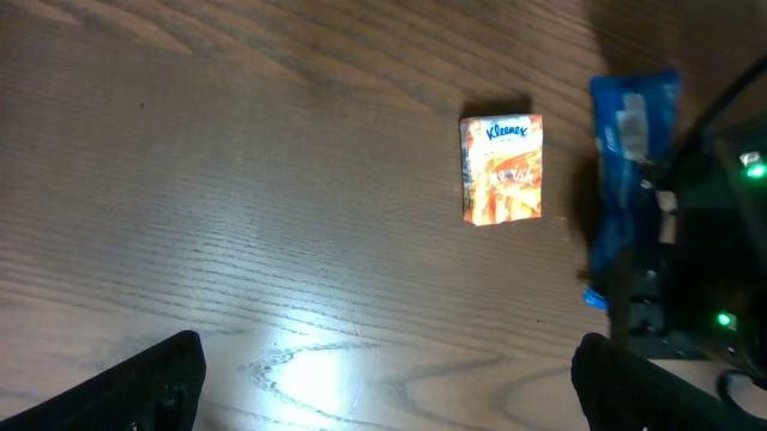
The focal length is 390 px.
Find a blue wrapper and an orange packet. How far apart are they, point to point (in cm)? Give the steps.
Blue wrapper: at (635, 99), depth ≈ 28.5 cm
Orange packet: at (501, 139), depth ≈ 26.1 cm
Offset across the image ≈ 11.3 cm
Depth offset = 28.5 - 26.1 = 2.4 cm
Straight-line distance = √(offset across the image² + depth offset²) = √(11.3² + 2.4²) = 11.6 cm
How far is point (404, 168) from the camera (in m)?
0.282
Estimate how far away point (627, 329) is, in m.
0.224
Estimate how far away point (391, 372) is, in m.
0.318
